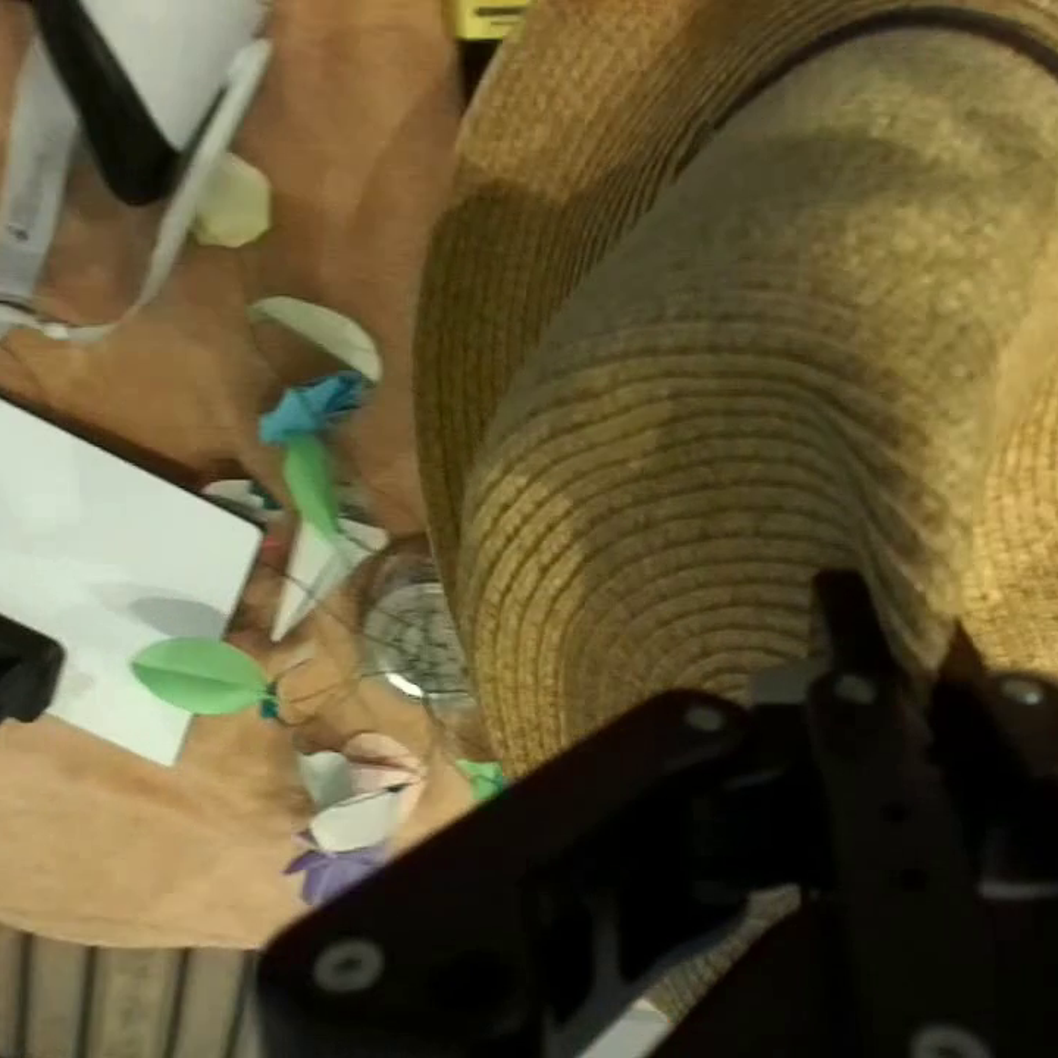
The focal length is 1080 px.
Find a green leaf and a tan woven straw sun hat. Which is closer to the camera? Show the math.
Green leaf: pixel (200, 673), depth ≈ 53.0 cm
Tan woven straw sun hat: pixel (853, 321), depth ≈ 15.7 cm
Depths: 15.7 < 53.0
Closer to the camera: tan woven straw sun hat
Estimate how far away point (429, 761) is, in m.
0.673
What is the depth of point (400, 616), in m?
0.617
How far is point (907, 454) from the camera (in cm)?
15.0
